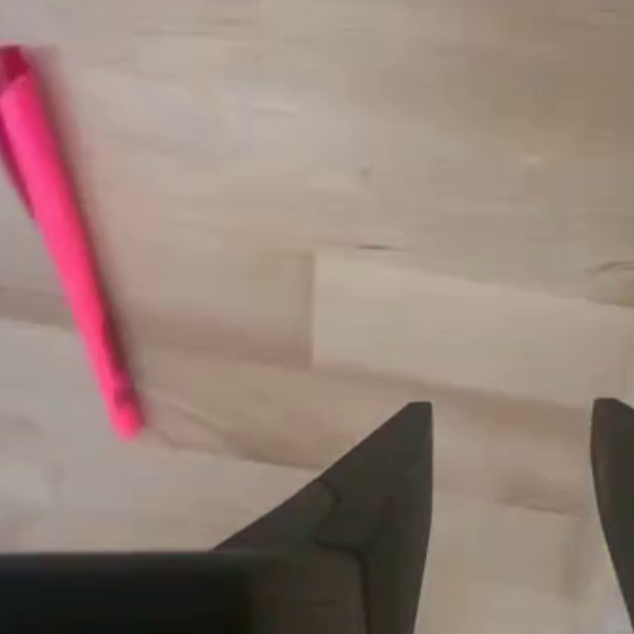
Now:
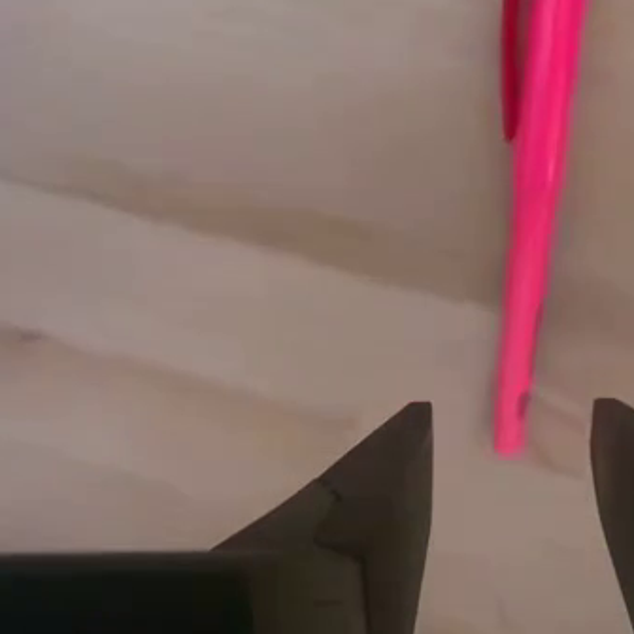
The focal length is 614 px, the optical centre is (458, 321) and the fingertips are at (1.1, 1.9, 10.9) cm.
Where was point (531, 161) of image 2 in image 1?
[53, 238]
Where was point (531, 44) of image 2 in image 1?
[23, 166]
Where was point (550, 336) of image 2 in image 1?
[134, 351]
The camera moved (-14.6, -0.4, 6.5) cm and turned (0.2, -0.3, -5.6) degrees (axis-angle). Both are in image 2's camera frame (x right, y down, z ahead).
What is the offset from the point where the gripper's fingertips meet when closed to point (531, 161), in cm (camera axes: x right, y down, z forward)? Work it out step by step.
In image 1: (53, 238)
Lens distortion: small
Corrected for the turn = (53, 238) rotated by (-0.2, 0.3, 5.6) degrees = (68, 202)
Parallax in x = 68 - 531 = -463 px
Pixels from centre = 68 - 458 = -390 px
Depth = (focal length * move right - pixels from centre * move ahead) / parallax = (614 * (-14.6) - (-390) * 6.5) / (-463) = (-8964.4 - (-2535)) / (-463) = -6429.4 / (-463) = 13.9 cm
Right of the camera = (x - centre x) * depth / focal length = (531 - 458) * 13.9 / 614 = 1.7 cm
Down from the camera = (y - centre y) * depth / focal length = (161 - 321) * 13.9 / 614 = -3.6 cm
Offset = (right, down, depth) - fingertips = (1.7, -3.6, 13.9) - (1.1, 1.9, 10.9) = (0.6, -5.5, 3.0) cm
Between the fingers? no
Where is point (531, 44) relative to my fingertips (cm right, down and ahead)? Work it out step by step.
In image 1: (23, 166)
Lens distortion: small
Corrected for the turn = (23, 166) rotated by (-0.2, 0.3, 5.6) degrees = (45, 127)
Parallax in x = 45 - 531 = -486 px
Pixels from centre = 45 - 458 = -413 px
Depth = (focal length * move right - pixels from centre * move ahead) / parallax = (614 * (-14.6) - (-413) * 6.5) / (-486) = (-8964.4 - (-2684.5)) / (-486) = -6279.9 / (-486) = 12.9 cm
Right of the camera = (x - centre x) * depth / focal length = (531 - 458) * 12.9 / 614 = 1.5 cm
Down from the camera = (y - centre y) * depth / focal length = (44 - 321) * 12.9 / 614 = -5.8 cm
Offset = (right, down, depth) - fingertips = (1.5, -5.8, 12.9) - (1.1, 1.9, 10.9) = (0.4, -7.7, 2.0) cm
Between the fingers? no
